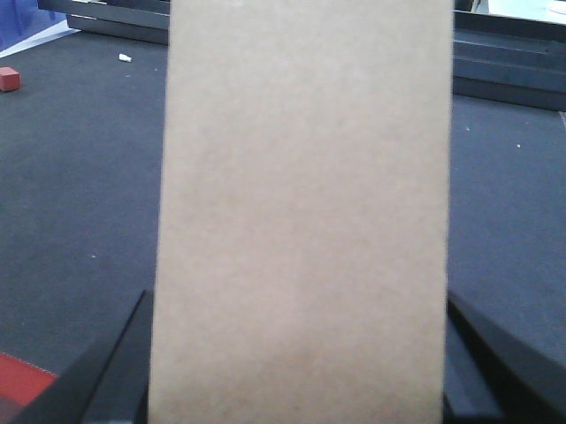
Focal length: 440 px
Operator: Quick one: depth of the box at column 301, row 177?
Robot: 8.1 cm.
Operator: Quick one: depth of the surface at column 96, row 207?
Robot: 59.9 cm.
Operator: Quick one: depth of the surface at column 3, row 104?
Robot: 82.0 cm.
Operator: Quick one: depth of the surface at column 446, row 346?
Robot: 9.5 cm.
